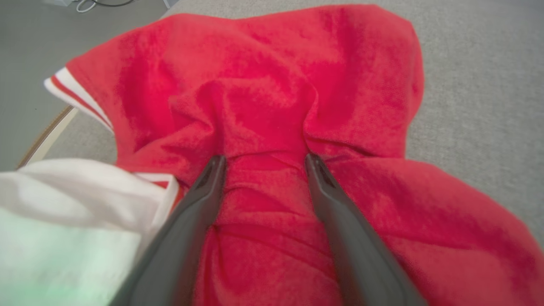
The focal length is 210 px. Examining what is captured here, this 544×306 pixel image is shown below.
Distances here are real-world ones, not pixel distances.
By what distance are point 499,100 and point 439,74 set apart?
0.030 m

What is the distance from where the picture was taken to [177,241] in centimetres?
6.2

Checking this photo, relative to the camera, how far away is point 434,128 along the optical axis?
0.320 feet

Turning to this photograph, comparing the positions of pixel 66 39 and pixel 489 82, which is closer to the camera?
pixel 489 82

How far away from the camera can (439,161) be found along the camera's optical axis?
91 millimetres

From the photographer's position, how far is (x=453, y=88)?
10.5 cm

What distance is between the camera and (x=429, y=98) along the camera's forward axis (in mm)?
105

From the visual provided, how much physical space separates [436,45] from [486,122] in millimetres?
55

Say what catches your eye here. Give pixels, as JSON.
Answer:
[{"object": "white cloth", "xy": [72, 204]}]

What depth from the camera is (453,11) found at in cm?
13.3

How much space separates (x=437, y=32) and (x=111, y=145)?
21.3 cm

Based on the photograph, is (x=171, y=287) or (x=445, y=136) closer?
(x=171, y=287)

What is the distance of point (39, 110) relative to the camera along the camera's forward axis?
2.356 feet

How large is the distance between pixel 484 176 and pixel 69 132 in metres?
0.236

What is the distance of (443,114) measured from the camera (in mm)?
100

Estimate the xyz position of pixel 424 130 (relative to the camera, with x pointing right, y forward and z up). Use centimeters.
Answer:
(7.3, 9.8, 0.8)

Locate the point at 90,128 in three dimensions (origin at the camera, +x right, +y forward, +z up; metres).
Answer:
(-0.120, 0.135, 0.013)
